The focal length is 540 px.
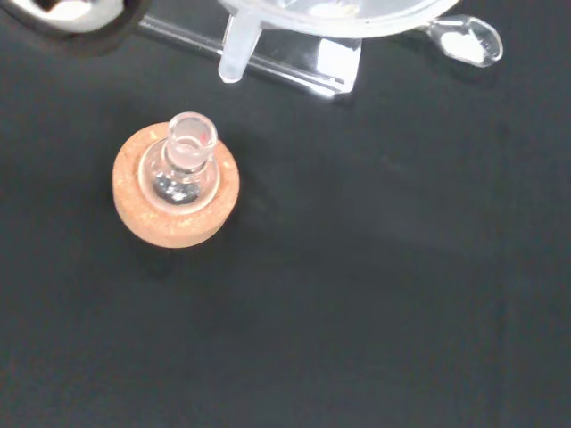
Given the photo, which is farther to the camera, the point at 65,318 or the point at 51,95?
the point at 51,95

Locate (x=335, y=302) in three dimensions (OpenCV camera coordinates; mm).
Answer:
(33, 62, 381)

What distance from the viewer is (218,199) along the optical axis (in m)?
0.349

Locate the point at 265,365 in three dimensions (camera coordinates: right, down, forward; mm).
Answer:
(-15, 98, 355)

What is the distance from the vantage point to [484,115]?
0.473m

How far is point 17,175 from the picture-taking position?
13.57 inches

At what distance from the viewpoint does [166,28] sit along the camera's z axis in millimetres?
407

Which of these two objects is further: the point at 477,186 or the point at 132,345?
the point at 477,186

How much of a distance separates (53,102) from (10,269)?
0.114 metres

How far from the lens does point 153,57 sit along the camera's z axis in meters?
0.397

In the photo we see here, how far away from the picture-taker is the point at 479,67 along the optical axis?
0.487m

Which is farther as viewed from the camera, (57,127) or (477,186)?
(477,186)

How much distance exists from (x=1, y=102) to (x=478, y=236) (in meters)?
0.356

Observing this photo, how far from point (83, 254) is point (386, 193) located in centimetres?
22.2

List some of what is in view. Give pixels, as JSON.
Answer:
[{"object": "translucent white funnel", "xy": [294, 20]}, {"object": "cork ring stand", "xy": [175, 218]}, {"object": "small clear spoon", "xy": [464, 40]}, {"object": "small clear round-bottom flask", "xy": [183, 166]}]

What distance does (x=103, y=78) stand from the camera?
381mm

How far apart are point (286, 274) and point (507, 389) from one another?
0.184 m

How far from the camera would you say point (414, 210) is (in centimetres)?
42.3
